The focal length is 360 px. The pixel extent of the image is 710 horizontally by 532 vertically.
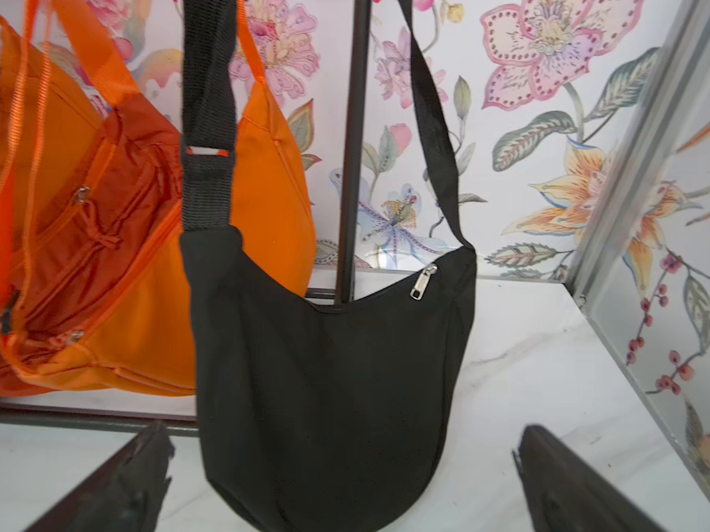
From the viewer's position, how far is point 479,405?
387 millimetres

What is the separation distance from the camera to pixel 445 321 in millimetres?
334

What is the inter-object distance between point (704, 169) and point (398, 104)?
343mm

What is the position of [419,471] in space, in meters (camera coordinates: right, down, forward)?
(0.052, 0.156, 0.306)

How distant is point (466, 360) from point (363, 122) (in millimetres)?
290

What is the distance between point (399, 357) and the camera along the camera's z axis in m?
0.330

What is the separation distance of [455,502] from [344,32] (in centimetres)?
47.3

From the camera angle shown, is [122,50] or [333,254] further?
[333,254]

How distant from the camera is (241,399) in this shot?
0.677ft

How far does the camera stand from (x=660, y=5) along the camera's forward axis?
39.0 cm

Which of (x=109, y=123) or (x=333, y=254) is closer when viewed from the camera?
(x=109, y=123)

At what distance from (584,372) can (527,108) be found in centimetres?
30.5

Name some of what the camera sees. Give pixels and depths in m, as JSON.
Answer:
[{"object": "black bag", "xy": [329, 379], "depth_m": 0.287}]

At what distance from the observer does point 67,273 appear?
342 mm

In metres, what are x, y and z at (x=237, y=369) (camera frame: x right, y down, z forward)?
(-0.067, 0.054, 0.204)

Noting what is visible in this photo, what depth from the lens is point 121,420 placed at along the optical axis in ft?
1.120

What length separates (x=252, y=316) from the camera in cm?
20.9

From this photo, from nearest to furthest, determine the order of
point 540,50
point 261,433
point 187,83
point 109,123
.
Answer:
point 187,83
point 261,433
point 109,123
point 540,50
